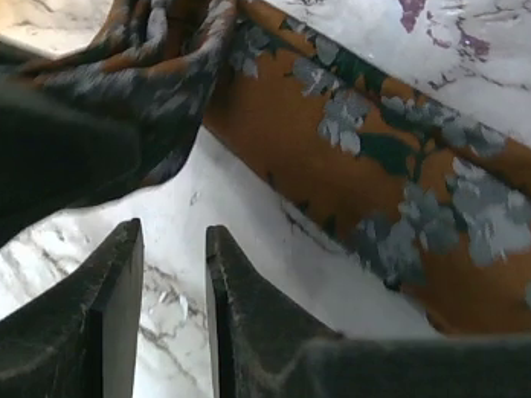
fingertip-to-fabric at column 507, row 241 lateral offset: right 6.5 centimeters
